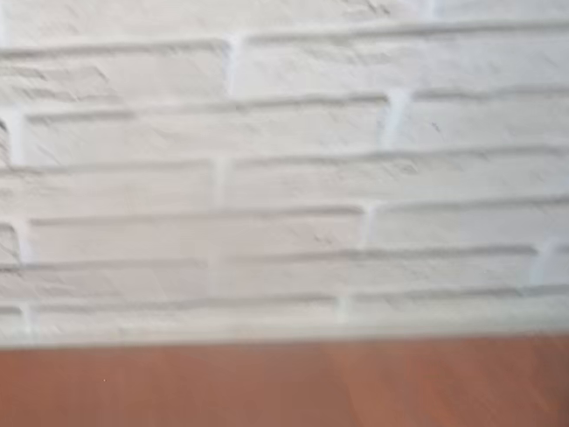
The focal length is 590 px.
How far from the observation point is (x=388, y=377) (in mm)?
566

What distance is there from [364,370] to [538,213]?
192 mm

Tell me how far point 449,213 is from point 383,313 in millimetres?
105

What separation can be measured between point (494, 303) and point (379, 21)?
290mm

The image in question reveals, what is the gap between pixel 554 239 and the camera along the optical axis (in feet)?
2.064

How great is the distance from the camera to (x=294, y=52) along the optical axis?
51.3 centimetres

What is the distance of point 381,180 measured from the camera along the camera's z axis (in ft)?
1.908

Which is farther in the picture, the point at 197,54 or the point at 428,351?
the point at 428,351

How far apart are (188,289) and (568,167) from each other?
321 mm

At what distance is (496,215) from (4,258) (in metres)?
0.439

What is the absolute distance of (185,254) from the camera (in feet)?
1.845

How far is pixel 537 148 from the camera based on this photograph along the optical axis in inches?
22.83

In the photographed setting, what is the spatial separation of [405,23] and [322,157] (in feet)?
0.368

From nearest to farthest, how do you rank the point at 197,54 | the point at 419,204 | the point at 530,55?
the point at 197,54 < the point at 530,55 < the point at 419,204

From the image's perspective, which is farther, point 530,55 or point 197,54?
point 530,55

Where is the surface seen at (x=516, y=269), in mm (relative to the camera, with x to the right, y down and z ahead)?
(198, 54, 642)

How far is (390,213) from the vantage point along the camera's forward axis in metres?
0.599

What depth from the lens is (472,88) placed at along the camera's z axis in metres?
0.546

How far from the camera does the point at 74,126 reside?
0.472 metres

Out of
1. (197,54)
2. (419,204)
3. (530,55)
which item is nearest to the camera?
(197,54)

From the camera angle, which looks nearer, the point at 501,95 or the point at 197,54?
the point at 197,54

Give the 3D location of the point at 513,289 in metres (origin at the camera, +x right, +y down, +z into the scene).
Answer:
(0.200, 0.073, 0.653)

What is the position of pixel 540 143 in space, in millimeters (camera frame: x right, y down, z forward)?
(188, -45, 578)
